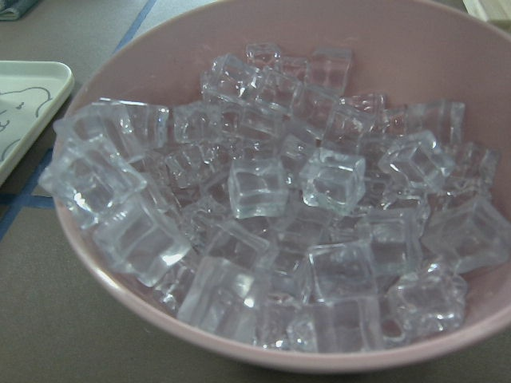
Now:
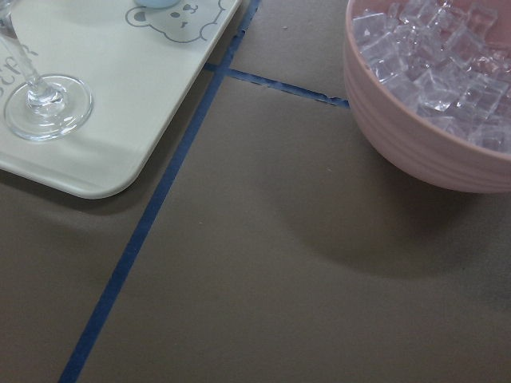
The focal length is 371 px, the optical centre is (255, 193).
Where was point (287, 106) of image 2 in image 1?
hidden
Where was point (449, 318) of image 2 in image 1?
out of view
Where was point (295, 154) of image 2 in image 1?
[96, 315]
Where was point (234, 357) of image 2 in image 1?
out of view
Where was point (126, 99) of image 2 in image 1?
out of view
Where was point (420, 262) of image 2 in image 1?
out of view
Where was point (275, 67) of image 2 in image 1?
hidden
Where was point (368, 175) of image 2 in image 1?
hidden
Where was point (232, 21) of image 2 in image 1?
[49, 131]
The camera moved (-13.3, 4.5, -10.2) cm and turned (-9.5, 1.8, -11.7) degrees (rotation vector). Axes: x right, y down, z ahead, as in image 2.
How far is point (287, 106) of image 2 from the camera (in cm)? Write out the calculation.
In image 1: hidden, so can't triangulate
Estimated depth ≈ 33.0 cm
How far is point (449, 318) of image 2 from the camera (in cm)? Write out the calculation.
In image 1: out of view, so can't triangulate
Estimated depth ≈ 25.0 cm
